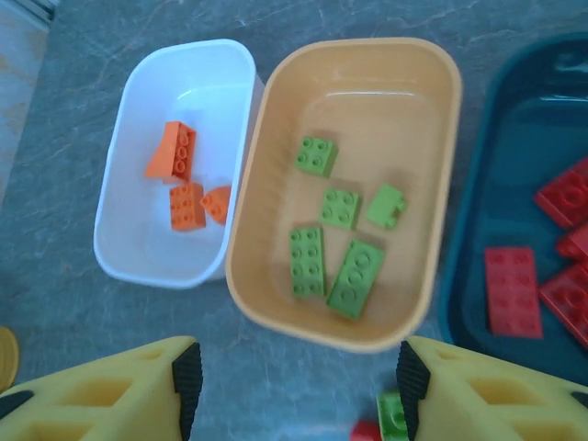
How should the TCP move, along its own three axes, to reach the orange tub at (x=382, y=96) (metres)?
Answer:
My fingers reach the orange tub once I move 0.081 meters right, 0.026 meters up and 0.292 meters forward.
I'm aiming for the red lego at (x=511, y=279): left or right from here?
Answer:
The red lego at (x=511, y=279) is positioned to the gripper's right.
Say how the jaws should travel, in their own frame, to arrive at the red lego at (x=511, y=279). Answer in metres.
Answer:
Measured from the fingertips in gripper coordinates, the red lego at (x=511, y=279) lies 0.157 meters right, 0.084 meters down and 0.148 meters forward.
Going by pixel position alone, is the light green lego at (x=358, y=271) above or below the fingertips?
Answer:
The light green lego at (x=358, y=271) appears above the fingertips in the 2D image.
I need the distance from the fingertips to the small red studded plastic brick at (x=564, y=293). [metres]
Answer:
The Euclidean distance from the gripper fingertips to the small red studded plastic brick at (x=564, y=293) is 0.242 meters.
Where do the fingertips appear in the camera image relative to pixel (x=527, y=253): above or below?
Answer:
In the camera image, the fingertips are below pixel (x=527, y=253).
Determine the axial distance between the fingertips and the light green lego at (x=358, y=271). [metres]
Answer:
Looking down the gripper's axis, the fingertips are behind the light green lego at (x=358, y=271) by 0.193 meters.
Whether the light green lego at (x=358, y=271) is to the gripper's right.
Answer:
Yes.
